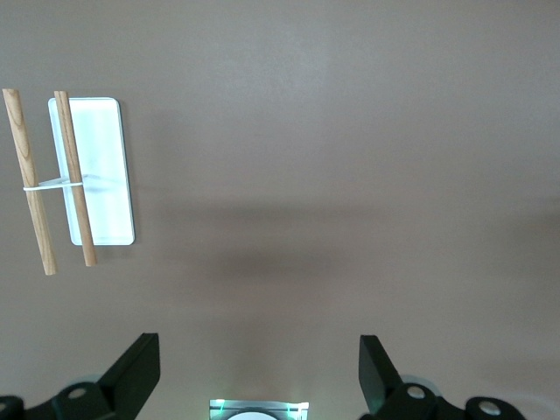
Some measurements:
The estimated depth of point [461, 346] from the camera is 64 centimeters.
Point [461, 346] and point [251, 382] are 41 centimeters apart.
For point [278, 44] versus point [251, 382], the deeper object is point [251, 382].
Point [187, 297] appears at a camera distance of 61 centimeters.
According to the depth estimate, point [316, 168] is 55 centimeters from the camera.
